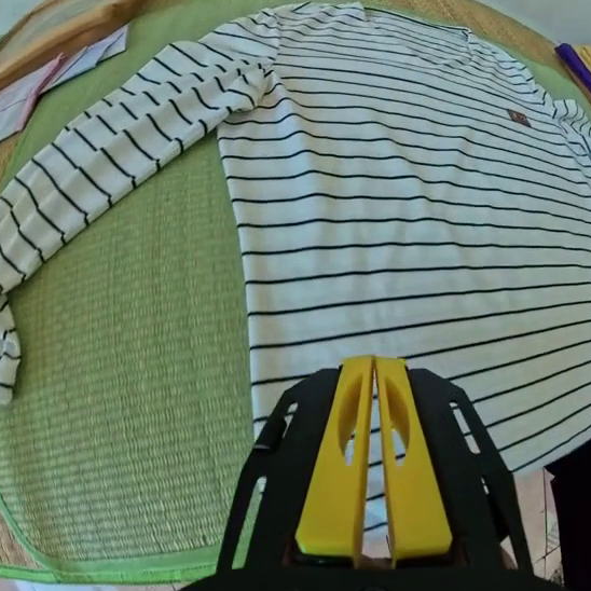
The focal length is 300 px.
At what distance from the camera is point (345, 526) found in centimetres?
5.3

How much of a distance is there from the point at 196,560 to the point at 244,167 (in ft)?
1.000

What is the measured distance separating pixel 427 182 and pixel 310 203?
0.123 metres

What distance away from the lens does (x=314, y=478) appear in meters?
0.067

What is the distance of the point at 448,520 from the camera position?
4.9 cm

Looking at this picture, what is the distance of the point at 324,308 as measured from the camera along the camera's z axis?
224mm

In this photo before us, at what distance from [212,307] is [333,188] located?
0.139m

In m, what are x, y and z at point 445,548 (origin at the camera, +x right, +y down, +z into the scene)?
(0.030, 0.053, 0.043)

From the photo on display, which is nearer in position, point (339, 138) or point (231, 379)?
point (231, 379)

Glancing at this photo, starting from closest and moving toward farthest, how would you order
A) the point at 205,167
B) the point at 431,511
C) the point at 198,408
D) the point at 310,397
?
the point at 431,511, the point at 310,397, the point at 198,408, the point at 205,167

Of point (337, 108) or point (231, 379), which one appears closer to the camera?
point (231, 379)

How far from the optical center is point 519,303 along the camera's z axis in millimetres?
242

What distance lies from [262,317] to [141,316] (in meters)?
0.092

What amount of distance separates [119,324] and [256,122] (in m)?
0.212

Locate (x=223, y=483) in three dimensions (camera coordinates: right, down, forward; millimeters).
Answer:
(-55, 121, 180)

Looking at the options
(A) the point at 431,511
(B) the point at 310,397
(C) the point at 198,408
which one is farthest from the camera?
(C) the point at 198,408

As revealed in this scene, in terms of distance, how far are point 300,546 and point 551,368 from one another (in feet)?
0.987

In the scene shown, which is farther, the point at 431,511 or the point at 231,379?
the point at 231,379

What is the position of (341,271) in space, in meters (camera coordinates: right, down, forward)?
(0.034, -0.019, 0.236)

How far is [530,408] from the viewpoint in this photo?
0.202 metres

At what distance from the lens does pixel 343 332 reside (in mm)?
219

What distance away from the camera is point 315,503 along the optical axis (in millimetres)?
60

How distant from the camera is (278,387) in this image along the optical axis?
20.3cm
